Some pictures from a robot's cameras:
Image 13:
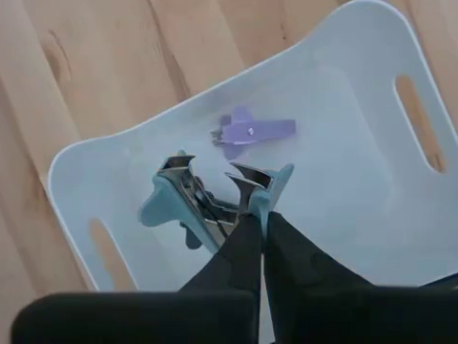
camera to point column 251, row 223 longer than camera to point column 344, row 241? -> no
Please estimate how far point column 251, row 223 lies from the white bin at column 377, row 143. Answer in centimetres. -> 16.0 centimeters
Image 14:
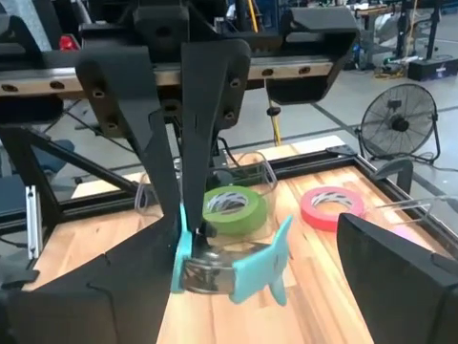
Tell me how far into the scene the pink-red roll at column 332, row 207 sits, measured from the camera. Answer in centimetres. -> 62.8 centimeters
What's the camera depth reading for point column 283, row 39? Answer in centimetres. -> 14.9 centimeters
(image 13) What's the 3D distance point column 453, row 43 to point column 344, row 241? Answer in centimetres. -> 15.8 centimeters
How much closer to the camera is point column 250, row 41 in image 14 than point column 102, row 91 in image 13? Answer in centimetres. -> 9.3 centimeters
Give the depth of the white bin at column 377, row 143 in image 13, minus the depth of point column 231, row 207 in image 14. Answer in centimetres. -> -38.5 centimeters
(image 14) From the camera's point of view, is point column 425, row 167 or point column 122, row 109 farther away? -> point column 425, row 167
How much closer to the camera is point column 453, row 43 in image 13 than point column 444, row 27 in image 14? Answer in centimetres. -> 566.3 centimeters
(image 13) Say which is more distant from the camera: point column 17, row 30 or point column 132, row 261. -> point column 17, row 30
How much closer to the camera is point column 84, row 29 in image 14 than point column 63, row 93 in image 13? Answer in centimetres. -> 11.4 centimeters
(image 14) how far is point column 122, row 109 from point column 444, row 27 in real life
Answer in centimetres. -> 764.5 centimeters
